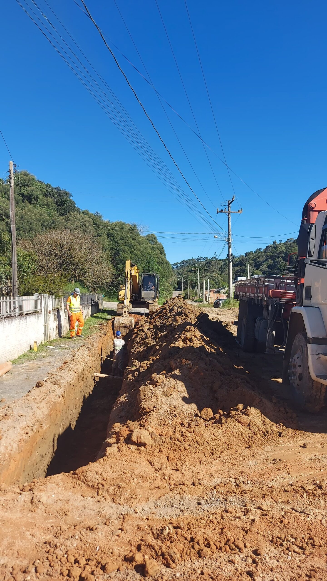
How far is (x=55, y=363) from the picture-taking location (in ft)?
31.5

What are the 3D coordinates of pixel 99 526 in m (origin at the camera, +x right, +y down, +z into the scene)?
(-0.50, 1.86, 2.88)

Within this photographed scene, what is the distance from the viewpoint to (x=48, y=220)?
3806cm

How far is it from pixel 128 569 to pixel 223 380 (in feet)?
11.9

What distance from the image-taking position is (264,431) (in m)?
4.57

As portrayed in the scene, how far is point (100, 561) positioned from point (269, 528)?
1267 millimetres

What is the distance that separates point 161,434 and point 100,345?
9161mm

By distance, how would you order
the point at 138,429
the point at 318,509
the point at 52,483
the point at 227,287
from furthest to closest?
the point at 227,287
the point at 138,429
the point at 52,483
the point at 318,509

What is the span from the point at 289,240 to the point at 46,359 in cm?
6264

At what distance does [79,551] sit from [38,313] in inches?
375

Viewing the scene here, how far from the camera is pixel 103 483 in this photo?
3570mm

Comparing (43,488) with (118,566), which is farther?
(43,488)

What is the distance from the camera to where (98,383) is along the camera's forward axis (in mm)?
11445

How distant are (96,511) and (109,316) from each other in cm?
1993

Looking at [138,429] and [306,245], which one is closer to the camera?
[138,429]

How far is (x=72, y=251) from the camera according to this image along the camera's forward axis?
86.9 ft

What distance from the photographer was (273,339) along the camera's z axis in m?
8.61

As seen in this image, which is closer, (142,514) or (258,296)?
(142,514)

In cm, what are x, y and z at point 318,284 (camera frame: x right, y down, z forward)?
(214, -9, 507)

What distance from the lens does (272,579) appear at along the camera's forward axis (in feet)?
7.50

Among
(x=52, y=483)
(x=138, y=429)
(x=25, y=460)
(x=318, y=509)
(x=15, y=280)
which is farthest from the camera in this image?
(x=15, y=280)

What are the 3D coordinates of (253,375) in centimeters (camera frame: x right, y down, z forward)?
(187, 177, 759)

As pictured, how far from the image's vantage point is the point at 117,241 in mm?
43031
